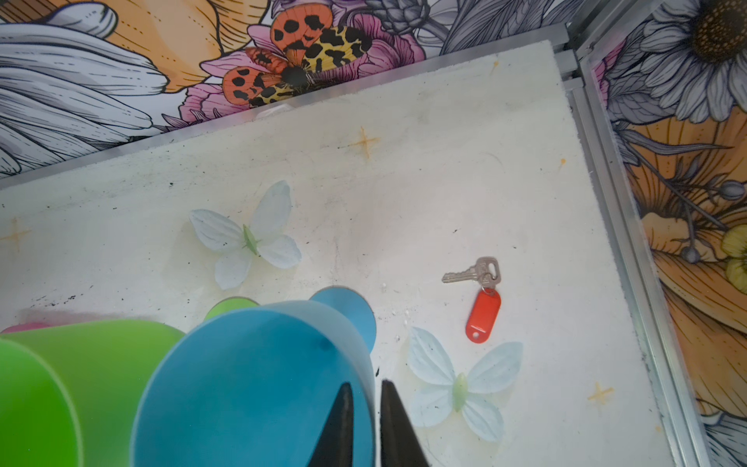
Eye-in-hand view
When pixel columns are numbered from the left, which object has the smaller column index, the fabric butterfly located at column 320, row 47 or the red tag located at column 486, row 307?
the fabric butterfly

To push the red tag located at column 486, row 307 away from the gripper, which side of it should your hand go on, right or left, as seen from the camera?
left

